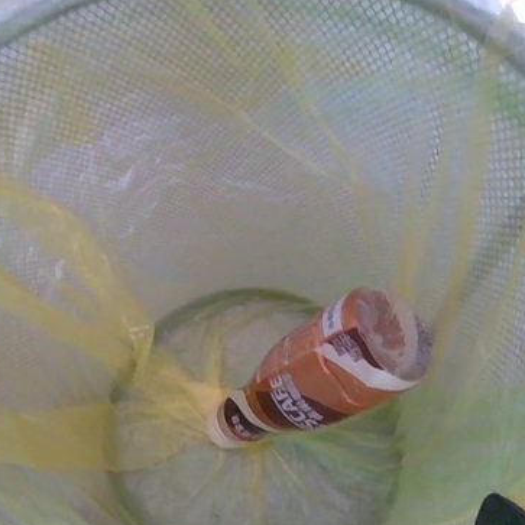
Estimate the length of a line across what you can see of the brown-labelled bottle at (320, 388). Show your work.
Real size ≈ 5.5 cm
Opposite edges: (287, 336), (341, 420)
Apparent size = √((341 - 287)² + (420 - 336)²) = 100 px
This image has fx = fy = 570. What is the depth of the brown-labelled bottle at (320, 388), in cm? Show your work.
Depth = focal length × real size / apparent size = 570 × 5.5 / 100 = 31.4 cm
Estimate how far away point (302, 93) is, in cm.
24.7
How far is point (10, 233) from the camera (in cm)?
27.5
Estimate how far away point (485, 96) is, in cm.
18.5
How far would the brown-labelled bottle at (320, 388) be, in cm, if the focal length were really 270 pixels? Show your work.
Depth = focal length × real size / apparent size = 270 × 5.5 / 100 = 14.8 cm
